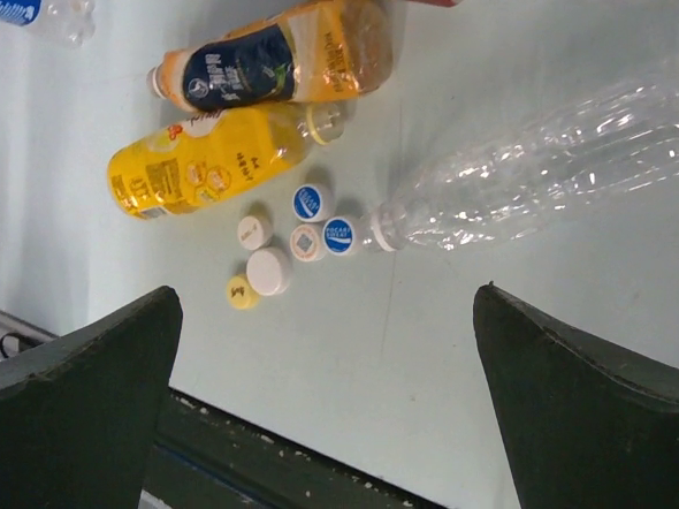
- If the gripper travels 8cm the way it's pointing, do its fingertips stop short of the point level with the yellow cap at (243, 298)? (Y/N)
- Y
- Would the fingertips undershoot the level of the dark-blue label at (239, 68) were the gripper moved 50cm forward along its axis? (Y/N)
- N
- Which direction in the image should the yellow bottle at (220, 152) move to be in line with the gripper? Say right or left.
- right
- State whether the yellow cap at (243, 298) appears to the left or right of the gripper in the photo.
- left
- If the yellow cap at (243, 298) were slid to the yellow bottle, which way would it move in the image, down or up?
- up
